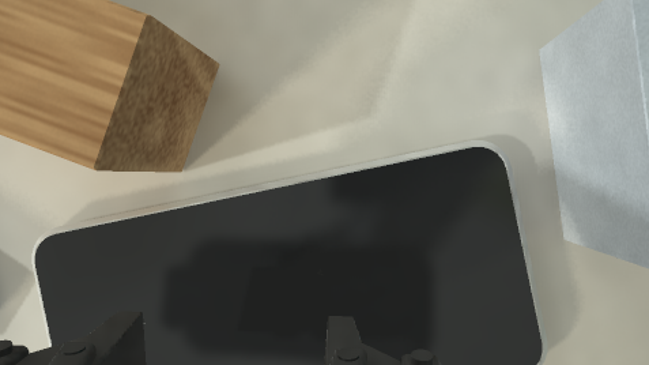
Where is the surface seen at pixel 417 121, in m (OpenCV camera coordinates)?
(0.028, -0.018, 0.159)

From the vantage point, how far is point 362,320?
0.503 feet

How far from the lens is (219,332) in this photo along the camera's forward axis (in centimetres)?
15.7

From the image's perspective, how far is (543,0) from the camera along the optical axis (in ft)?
0.51

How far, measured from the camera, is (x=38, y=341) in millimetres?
172

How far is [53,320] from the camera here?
162 millimetres

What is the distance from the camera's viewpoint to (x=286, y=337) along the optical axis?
15.5 centimetres

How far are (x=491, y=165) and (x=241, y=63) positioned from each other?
81mm

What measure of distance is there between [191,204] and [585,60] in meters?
0.11

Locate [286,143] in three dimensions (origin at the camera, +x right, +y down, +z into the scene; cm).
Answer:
(-1.1, -1.2, 16.3)

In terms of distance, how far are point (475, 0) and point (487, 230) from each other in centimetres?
6.8

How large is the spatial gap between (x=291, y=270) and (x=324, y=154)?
3.6cm

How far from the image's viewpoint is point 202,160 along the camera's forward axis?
6.52 inches

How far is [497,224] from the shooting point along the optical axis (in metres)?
0.15

